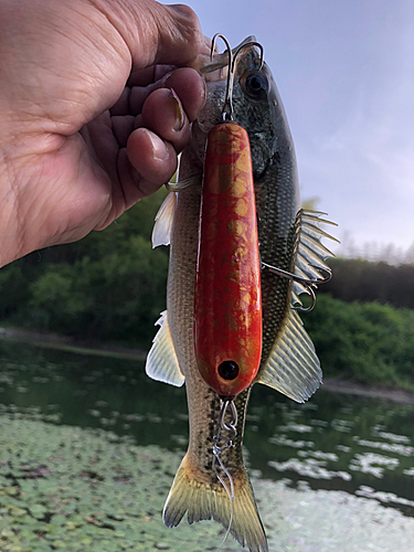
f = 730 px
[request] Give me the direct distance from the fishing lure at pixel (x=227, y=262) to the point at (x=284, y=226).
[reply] 8.1 cm.
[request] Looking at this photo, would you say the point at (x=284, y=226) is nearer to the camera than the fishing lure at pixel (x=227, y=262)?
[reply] No.
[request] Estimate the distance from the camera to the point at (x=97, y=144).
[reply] 38.8 cm.
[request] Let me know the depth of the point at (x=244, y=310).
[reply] 27.0 cm.
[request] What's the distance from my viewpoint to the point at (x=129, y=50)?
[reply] 34.5 cm.
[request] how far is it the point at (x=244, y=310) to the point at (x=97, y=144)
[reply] 16.1 cm.
